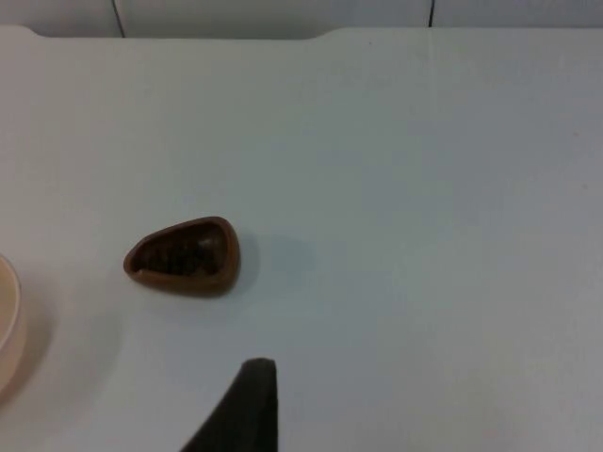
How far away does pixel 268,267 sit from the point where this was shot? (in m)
0.483 m
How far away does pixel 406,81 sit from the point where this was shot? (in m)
0.646 m
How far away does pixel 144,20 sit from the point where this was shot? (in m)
0.741 m
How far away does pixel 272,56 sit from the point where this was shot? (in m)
0.691 m
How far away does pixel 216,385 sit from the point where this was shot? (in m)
0.416 m
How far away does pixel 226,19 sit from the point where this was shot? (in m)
0.732 m
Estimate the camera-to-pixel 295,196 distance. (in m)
0.536 m
